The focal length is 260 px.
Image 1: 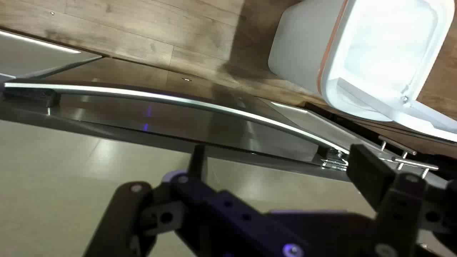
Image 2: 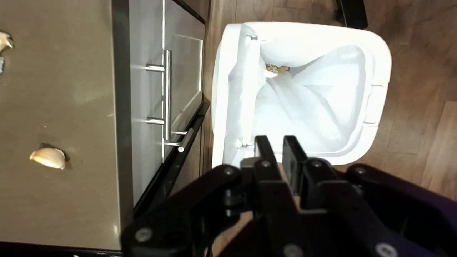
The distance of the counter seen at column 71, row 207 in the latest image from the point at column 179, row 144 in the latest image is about 26.0 centimetres.
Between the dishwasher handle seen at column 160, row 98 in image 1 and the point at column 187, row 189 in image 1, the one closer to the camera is the point at column 187, row 189 in image 1.
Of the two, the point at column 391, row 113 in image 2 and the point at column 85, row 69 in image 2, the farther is the point at column 391, row 113 in image 2.
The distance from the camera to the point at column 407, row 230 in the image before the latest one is 7.8 centimetres.
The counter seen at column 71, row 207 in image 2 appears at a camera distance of 28.2 centimetres.
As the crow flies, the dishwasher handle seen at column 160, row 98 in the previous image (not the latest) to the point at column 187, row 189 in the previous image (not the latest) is 28.2 centimetres.
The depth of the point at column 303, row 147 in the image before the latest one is 49.5 centimetres.
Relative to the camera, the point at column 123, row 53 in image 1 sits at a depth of 108.5 centimetres.
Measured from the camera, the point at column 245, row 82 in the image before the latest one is 122.6 centimetres away.
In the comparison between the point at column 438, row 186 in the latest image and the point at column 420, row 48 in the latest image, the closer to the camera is the point at column 420, row 48 in the latest image.
